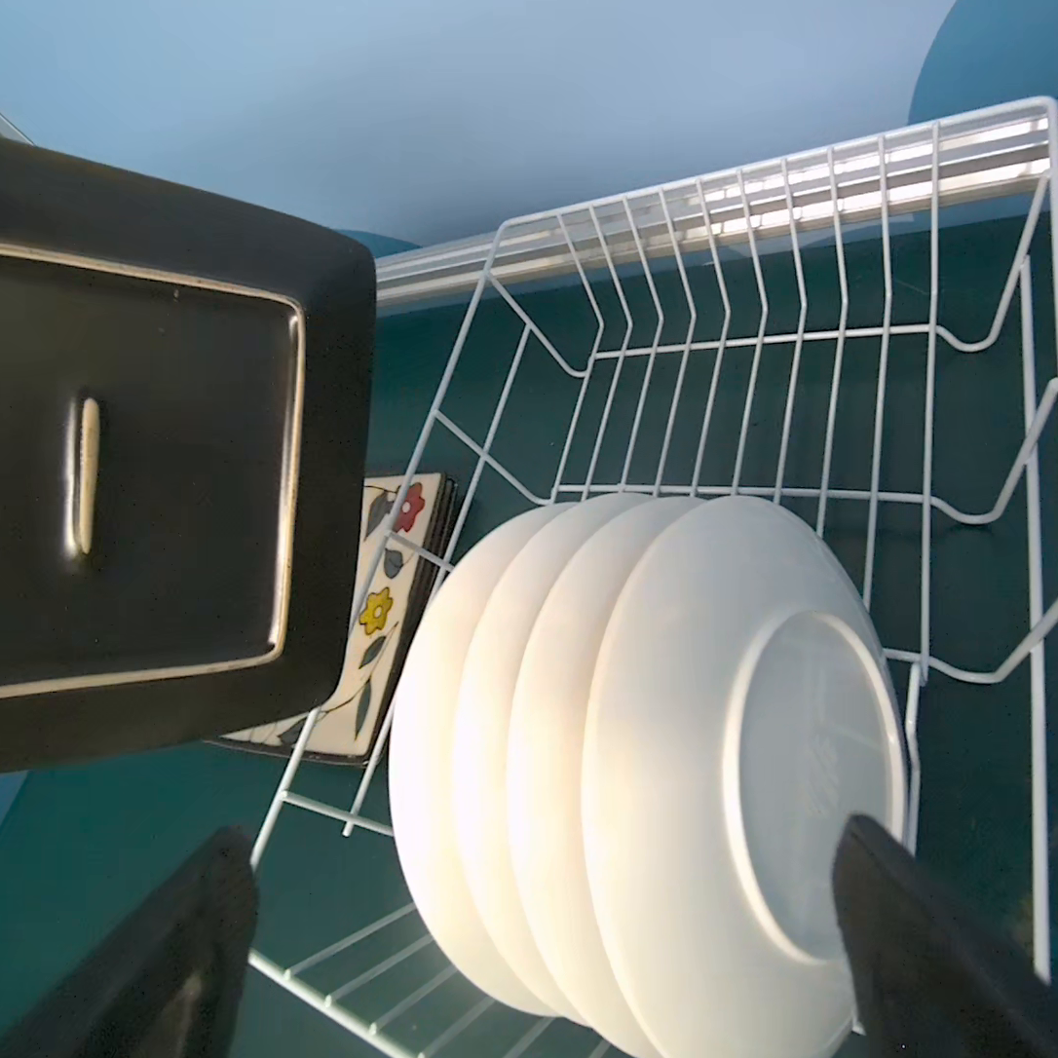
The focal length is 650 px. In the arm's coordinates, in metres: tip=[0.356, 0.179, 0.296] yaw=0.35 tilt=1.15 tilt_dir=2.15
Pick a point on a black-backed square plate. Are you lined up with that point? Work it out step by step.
Black-backed square plate: at (72, 348)
Where the gripper would land, going straight down: (759, 941)
Gap right in the picture ≈ -0.157 m
Gap up in the picture ≈ 0.149 m
Picture right, in the arm's axes = (cos(yaw), sin(yaw)) = (cos(0.35), sin(0.35)) = (0.939, 0.343)
Picture up, in the arm's axes = (-sin(yaw), cos(yaw)) = (-0.343, 0.939)
Move = gap right × picture right + gap up × picture up = -0.157 × (0.939, 0.343) + 0.149 × (-0.343, 0.939) = (-0.199, 0.086) m
Goal = tip + move = (0.356, 0.179) + (-0.199, 0.086) = (0.157, 0.265) m
Length of the move = √((-0.199)² + 0.086²) = 0.217 m
Lined up (within 0.02 m)? 0.217 ≥ 0.02, so no
